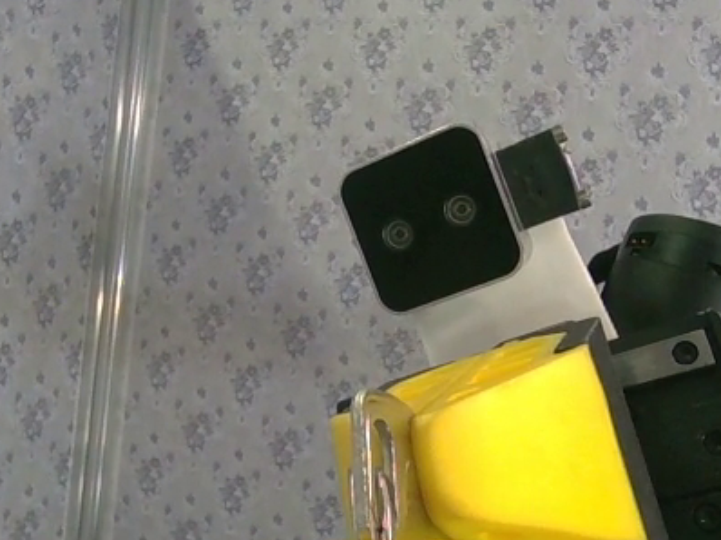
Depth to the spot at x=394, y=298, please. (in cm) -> 19.3 cm
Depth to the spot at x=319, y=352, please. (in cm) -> 80.1 cm
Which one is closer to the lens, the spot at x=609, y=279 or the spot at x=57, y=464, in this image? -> The spot at x=609, y=279
